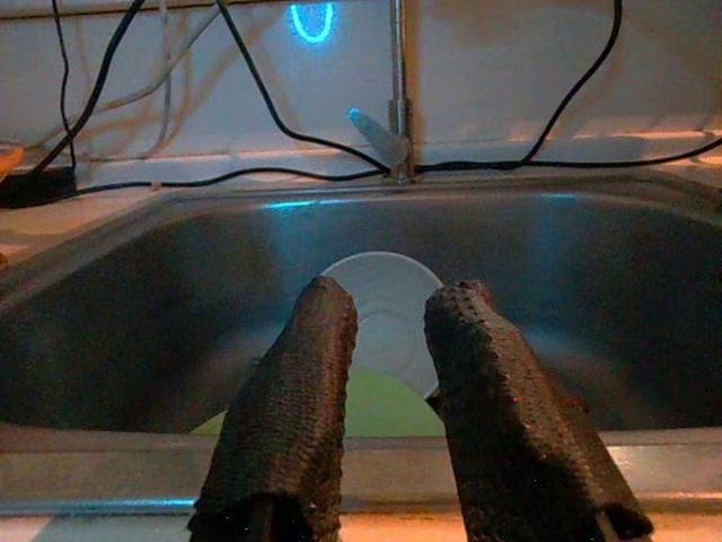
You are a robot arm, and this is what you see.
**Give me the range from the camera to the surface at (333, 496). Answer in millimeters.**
approximately 62mm

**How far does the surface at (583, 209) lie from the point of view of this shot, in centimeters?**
approximately 44.8cm

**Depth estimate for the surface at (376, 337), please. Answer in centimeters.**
approximately 47.1cm

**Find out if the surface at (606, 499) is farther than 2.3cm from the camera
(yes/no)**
yes

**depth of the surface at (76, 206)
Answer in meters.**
approximately 0.497m

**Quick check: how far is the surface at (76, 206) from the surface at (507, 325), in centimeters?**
approximately 54.6cm

